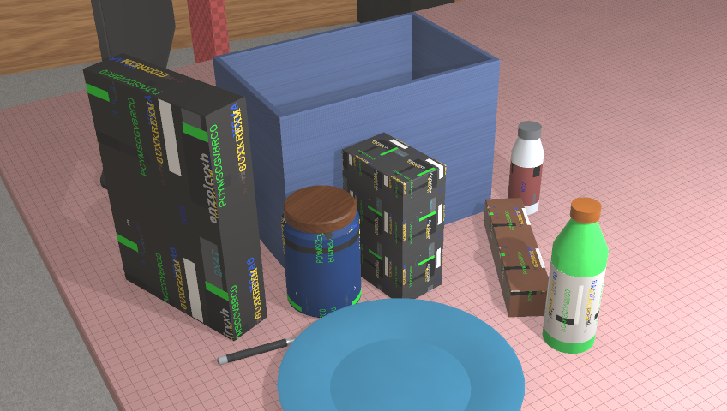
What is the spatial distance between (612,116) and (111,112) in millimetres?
839

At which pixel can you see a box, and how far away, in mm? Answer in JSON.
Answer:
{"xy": [516, 257], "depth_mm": 1051}

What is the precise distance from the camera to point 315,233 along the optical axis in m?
0.957

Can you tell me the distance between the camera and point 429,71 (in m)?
1.234

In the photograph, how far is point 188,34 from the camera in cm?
397.6

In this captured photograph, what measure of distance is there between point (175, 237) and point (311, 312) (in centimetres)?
17.6

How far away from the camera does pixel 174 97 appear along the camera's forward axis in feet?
2.877

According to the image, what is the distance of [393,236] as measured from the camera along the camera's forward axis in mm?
998

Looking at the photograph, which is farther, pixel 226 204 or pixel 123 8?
pixel 123 8

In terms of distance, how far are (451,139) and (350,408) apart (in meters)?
0.382

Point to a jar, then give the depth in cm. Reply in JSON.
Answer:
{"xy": [321, 250], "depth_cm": 96.5}

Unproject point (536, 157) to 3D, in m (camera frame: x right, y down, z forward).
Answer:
(0.225, -0.062, 1.152)

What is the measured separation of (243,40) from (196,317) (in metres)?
3.189

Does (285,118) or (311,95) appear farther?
(311,95)

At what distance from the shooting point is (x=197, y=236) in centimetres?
94.2

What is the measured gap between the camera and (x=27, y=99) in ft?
11.720

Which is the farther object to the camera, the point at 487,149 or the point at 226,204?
the point at 487,149

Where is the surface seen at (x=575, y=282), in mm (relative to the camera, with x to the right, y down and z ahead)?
(219, 80, 913)

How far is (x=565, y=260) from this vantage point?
2.973 ft
